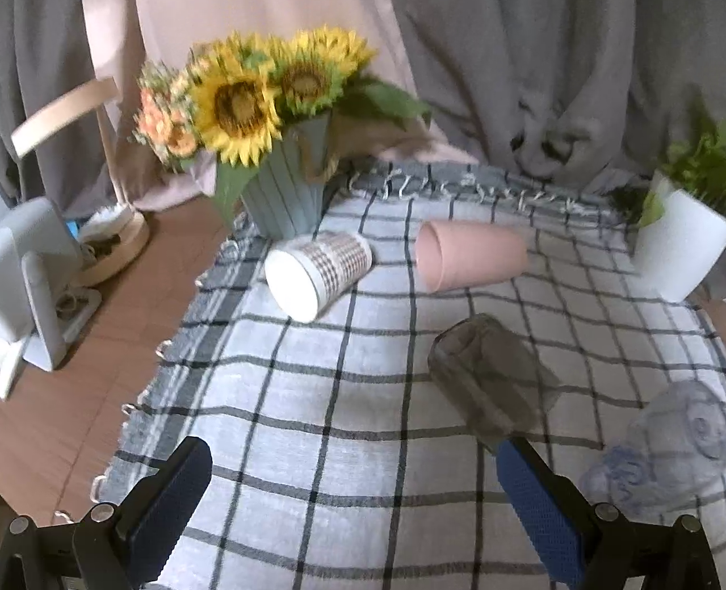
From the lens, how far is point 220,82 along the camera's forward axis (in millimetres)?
252

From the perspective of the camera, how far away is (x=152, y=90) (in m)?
0.26

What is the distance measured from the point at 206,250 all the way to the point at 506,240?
0.39m

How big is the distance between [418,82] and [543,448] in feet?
1.76

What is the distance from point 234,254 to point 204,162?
9.77 inches

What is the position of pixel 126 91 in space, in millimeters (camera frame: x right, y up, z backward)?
(-418, 391, -446)

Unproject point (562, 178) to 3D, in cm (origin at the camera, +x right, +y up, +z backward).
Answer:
(32.1, 19.9, -47.8)

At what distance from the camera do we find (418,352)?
1.014 ft

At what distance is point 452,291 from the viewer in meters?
0.37

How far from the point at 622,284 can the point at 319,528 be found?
45.3cm

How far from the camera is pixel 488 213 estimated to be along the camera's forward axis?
1.573 ft

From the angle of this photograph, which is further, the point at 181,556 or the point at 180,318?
the point at 180,318

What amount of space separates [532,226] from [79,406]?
0.63m

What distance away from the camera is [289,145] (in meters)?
0.35

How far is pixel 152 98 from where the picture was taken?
0.26m

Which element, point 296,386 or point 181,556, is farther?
point 296,386

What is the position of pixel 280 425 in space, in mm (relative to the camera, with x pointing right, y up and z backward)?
(-67, -103, -260)

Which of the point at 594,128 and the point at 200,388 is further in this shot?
the point at 594,128

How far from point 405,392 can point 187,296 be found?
28.5 cm

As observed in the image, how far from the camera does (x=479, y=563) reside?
172 mm

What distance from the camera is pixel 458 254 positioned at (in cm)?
32.3

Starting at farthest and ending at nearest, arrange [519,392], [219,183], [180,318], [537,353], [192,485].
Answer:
[180,318] → [219,183] → [537,353] → [519,392] → [192,485]

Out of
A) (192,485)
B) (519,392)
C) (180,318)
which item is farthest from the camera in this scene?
(180,318)
